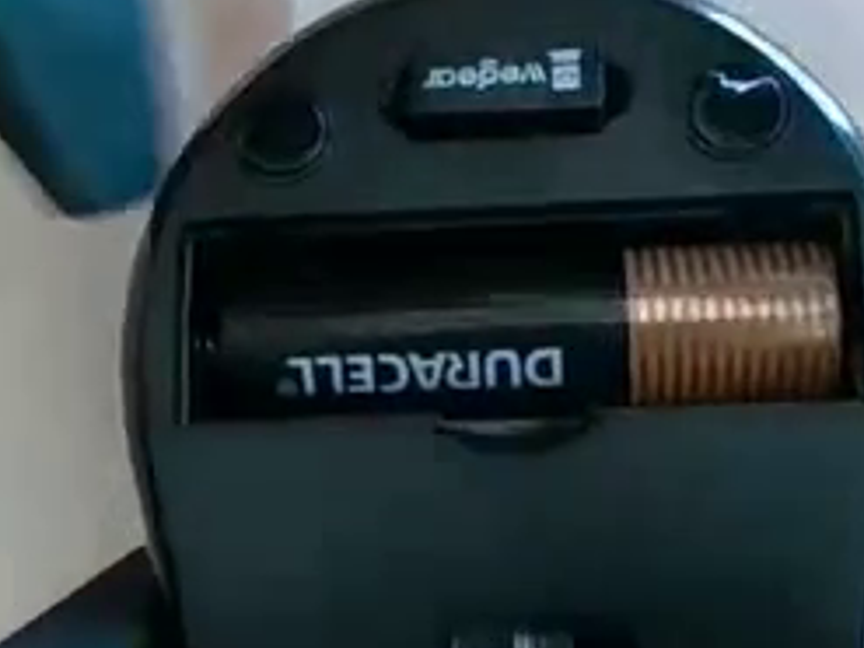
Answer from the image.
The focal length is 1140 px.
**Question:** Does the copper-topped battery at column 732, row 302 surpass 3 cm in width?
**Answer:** No

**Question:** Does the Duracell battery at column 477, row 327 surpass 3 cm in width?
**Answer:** No

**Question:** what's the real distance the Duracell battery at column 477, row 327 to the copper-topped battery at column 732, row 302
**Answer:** 2.0 cm

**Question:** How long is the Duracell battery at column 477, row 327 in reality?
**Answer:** 5.0 cm

